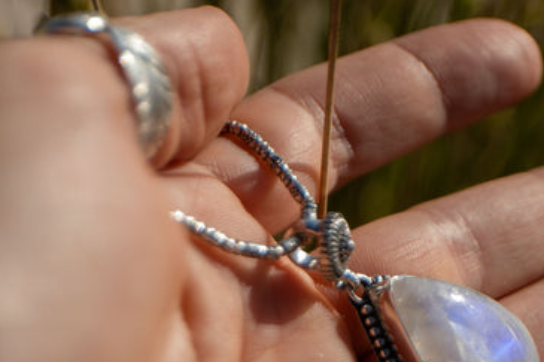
- The wide band ring @ (131,70) — real length in cm?
- roughly 1.9 centimetres
- How far does the wide band ring @ (131,70) lie from the point of view of this shot in cm?
- roughly 14.1 centimetres
- Please determine how far apart the white gemstone @ (470,352) and the wide band ring @ (131,70) are. Measure in cm.
- roughly 6.7 centimetres
